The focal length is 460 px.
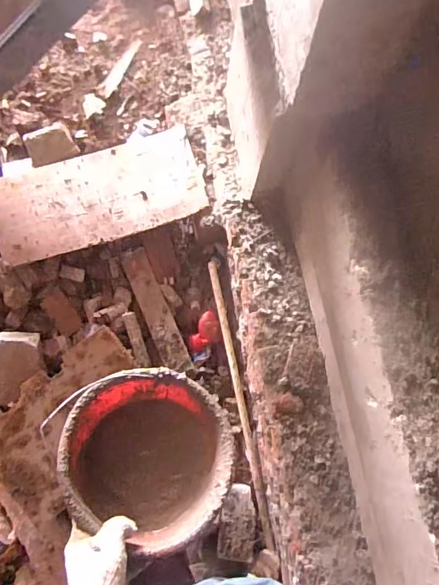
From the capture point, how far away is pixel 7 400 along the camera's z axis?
1303mm

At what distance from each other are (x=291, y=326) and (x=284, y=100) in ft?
1.764

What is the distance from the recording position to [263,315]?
1222mm

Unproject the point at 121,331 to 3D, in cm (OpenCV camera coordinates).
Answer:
(-29.9, 12.1, 136.3)

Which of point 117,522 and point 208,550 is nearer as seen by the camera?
point 117,522

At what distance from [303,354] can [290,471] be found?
11.45 inches

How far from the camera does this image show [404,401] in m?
0.819

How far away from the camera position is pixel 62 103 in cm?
158.4

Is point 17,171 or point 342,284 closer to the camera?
point 342,284

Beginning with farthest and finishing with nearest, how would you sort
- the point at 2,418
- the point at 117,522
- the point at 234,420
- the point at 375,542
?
the point at 234,420 → the point at 2,418 → the point at 375,542 → the point at 117,522

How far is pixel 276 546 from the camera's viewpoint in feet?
4.205

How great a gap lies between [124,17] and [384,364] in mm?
1572

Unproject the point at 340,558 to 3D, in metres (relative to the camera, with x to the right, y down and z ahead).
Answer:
(0.282, 0.619, 1.018)

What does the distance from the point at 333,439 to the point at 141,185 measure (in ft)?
3.090

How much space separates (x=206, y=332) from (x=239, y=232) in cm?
31.8

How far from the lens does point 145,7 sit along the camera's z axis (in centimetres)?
174.5

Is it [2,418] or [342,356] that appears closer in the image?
[342,356]

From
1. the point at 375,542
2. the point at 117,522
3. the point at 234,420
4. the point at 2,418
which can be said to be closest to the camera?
the point at 117,522

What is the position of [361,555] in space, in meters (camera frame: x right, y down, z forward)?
(0.329, 0.612, 1.017)

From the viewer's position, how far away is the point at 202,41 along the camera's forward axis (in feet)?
5.253

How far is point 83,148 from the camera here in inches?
60.25

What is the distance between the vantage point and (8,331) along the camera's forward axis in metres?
1.416

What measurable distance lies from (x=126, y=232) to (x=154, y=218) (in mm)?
95
